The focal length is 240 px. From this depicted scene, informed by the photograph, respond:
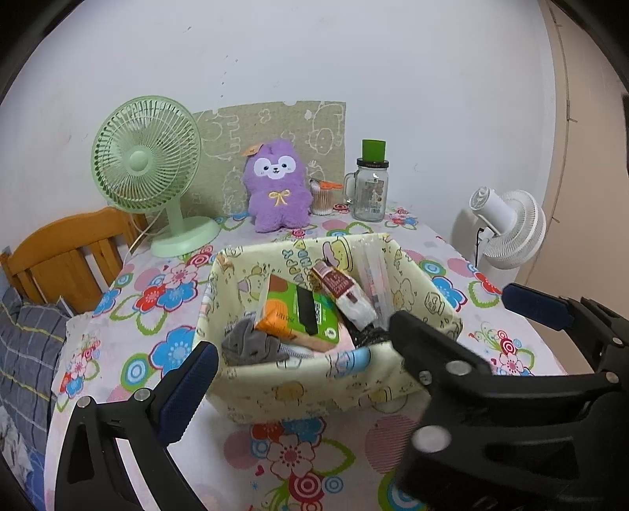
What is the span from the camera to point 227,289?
0.771ft

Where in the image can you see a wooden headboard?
(67, 256)

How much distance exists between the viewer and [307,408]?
166 mm

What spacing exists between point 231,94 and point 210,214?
320 mm

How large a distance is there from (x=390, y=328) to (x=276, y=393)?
0.086m

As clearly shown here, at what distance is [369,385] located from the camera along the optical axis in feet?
0.537

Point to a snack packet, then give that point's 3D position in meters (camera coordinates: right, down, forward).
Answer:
[342,291], at (0.022, 0.014, 0.204)

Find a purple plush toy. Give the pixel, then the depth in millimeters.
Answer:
[275, 185], 470 millimeters

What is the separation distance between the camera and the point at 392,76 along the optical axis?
0.458m

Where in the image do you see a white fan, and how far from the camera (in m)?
(507, 224), 0.572 m

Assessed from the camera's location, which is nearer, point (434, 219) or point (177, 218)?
point (177, 218)

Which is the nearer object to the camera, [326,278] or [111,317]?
[326,278]

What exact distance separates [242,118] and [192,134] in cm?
21.1

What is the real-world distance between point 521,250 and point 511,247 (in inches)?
1.46

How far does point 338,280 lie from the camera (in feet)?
0.706

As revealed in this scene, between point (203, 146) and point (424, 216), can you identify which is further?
point (424, 216)

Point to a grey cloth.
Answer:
(246, 344)

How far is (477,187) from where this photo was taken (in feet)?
2.300

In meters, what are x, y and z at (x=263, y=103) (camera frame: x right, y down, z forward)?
(-0.126, -0.406, 0.458)

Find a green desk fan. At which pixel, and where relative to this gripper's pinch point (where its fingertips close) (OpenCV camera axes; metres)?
[148, 165], offset (-0.272, -0.210, 0.159)

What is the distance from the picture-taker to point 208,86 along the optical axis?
0.396 m

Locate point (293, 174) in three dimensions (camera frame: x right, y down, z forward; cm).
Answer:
(-5.1, -21.4, 48.5)

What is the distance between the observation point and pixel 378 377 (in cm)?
15.9
